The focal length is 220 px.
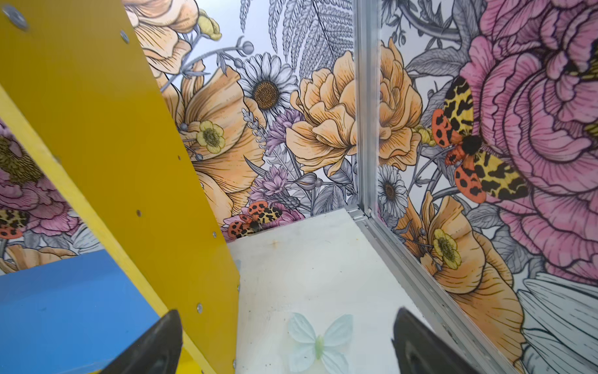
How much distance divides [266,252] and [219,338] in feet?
0.745

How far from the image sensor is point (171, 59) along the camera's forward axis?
399 mm

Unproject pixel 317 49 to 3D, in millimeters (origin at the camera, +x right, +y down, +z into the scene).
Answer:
(35, -253, 449)

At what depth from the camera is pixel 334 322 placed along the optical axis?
0.351m

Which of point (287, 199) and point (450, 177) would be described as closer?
point (450, 177)

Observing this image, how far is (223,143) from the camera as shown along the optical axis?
1.575 feet

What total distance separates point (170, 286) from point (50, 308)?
0.240 metres

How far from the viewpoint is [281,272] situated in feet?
1.475

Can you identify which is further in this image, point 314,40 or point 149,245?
point 314,40

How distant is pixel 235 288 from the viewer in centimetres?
40.4

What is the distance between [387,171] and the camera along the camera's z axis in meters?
0.513

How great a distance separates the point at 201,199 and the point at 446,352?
13.30 inches

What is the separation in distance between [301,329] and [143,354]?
1.094ft

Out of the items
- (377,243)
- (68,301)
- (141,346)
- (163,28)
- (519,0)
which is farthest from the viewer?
(377,243)

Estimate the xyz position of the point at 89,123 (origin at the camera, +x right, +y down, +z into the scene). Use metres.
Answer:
(-0.155, -0.044, 0.157)

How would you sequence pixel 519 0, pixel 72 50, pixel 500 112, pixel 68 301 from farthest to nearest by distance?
pixel 68 301
pixel 500 112
pixel 519 0
pixel 72 50

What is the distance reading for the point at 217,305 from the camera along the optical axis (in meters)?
0.303

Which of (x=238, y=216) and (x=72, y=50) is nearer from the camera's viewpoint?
(x=72, y=50)

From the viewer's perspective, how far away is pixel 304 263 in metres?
0.459

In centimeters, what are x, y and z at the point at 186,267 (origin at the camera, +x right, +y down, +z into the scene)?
(-12.9, 8.6, 24.2)

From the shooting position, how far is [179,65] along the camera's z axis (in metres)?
0.406

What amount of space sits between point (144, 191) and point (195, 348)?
0.532ft

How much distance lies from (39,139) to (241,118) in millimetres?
367
